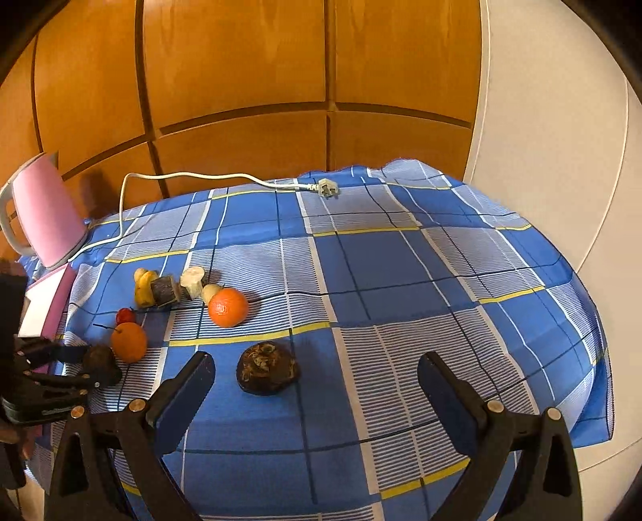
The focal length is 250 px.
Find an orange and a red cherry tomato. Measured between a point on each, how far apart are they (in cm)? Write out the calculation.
Orange: pixel (228, 308), depth ≈ 21.0 cm
Red cherry tomato: pixel (125, 314), depth ≈ 20.9 cm
Offset across the image ≈ 13.0 cm
Depth offset = 21.0 − 20.9 = 0.1 cm
Straight-line distance = √(offset across the image² + depth offset²) = √(13.0² + 0.1²) = 13.0 cm
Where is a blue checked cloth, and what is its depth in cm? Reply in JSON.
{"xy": [406, 265], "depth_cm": 29.0}
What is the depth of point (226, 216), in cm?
38.1
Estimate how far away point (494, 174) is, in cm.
45.3
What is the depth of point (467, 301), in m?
0.24
